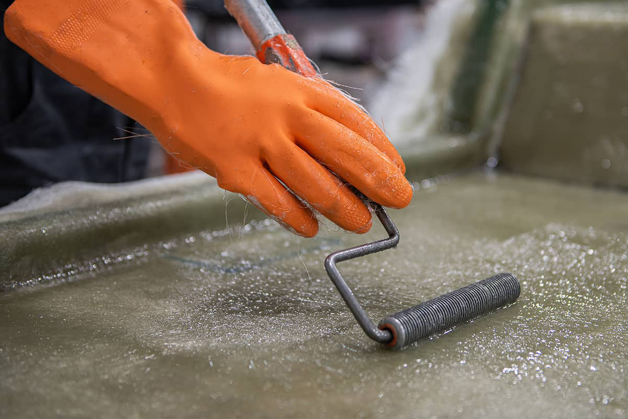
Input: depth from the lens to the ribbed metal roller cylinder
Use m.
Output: ~0.611m.
